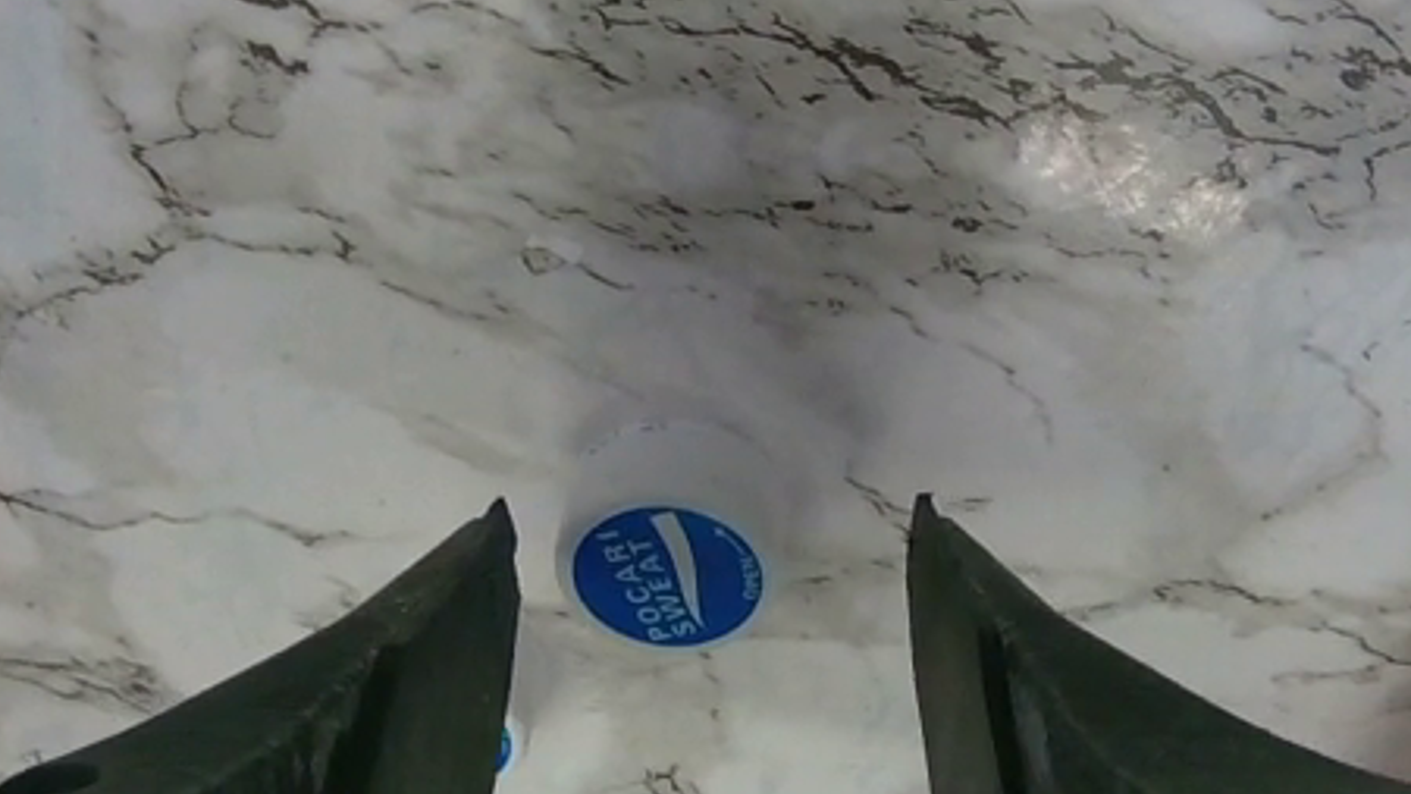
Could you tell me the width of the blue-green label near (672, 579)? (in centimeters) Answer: 2.5
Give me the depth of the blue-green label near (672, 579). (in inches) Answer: 6.3
